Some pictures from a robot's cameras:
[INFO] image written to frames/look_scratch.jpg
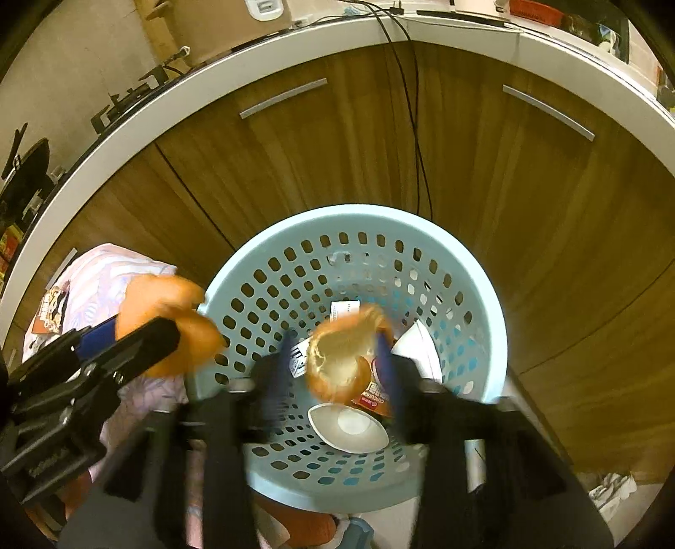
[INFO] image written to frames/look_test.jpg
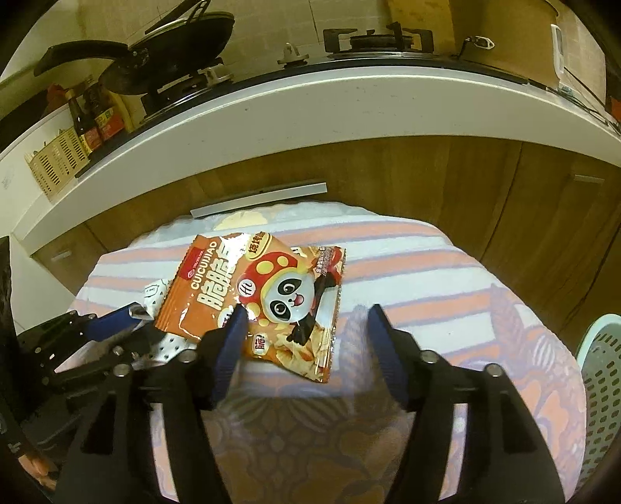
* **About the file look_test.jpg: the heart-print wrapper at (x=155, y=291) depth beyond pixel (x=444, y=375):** 10.2 cm
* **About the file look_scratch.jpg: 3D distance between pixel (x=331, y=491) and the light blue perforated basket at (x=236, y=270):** 21.8 cm
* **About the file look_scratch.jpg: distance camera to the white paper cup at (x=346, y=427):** 26.0 cm
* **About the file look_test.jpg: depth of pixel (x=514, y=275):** 34.1 cm
